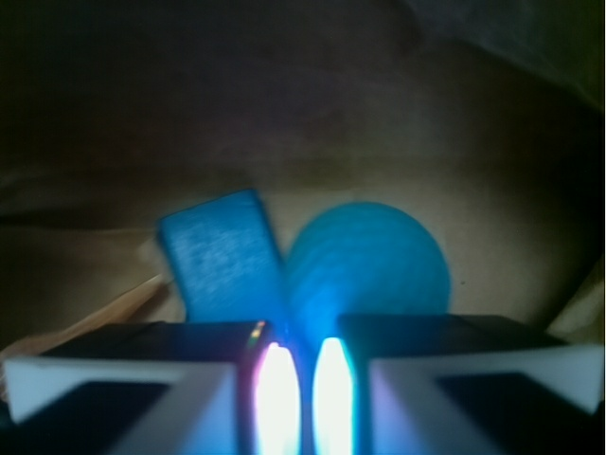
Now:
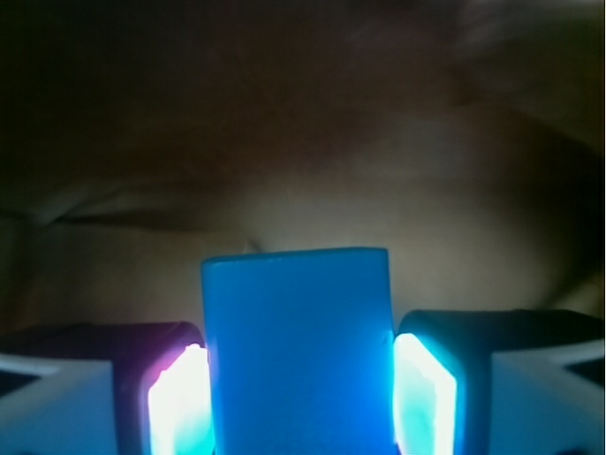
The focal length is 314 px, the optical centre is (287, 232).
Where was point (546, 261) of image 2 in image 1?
[534, 253]
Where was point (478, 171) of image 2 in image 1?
[443, 146]
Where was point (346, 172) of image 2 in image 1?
[282, 153]
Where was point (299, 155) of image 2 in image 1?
[226, 135]
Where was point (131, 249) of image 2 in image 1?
[33, 255]
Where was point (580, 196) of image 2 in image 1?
[569, 174]
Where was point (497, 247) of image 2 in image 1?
[472, 239]
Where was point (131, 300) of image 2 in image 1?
[32, 315]
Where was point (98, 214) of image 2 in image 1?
[0, 215]
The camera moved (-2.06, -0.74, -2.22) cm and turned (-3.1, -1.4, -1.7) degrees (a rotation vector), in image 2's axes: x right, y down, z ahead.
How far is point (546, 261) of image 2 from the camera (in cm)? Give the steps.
Match in image 1: (534, 253)
Lens distortion: too large to triangulate
Estimated depth ~ 11.5 cm
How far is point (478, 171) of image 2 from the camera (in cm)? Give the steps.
Match in image 1: (443, 146)
Lens distortion: too large to triangulate
Estimated depth ~ 11.6 cm
